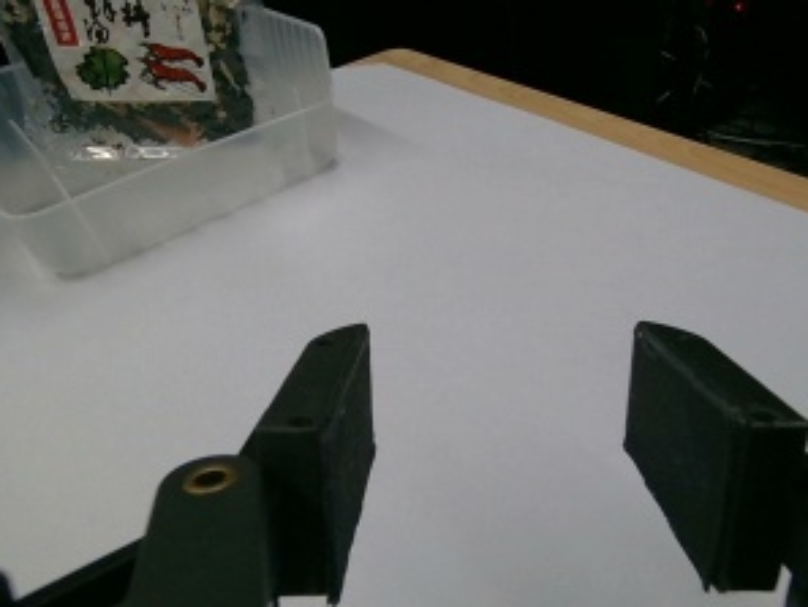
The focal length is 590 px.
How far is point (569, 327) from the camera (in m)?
0.299
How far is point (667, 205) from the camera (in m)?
0.372
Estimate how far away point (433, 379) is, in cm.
28.0
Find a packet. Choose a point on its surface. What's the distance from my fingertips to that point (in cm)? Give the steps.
Where the fingertips would meet: at (497, 360), depth ≈ 11.2 cm
Packet: at (140, 83), depth ≈ 39.2 cm
Forward = object depth − fingertip depth = 39.2 − 11.2 = 28.0 cm
Right of the fingertips ≈ -21.6 cm
Down from the fingertips ≈ -16.9 cm
Distance = √(forward² + right² + down²) = √(28.0² + (-21.6)² + (-16.9)²) = 39.2 cm
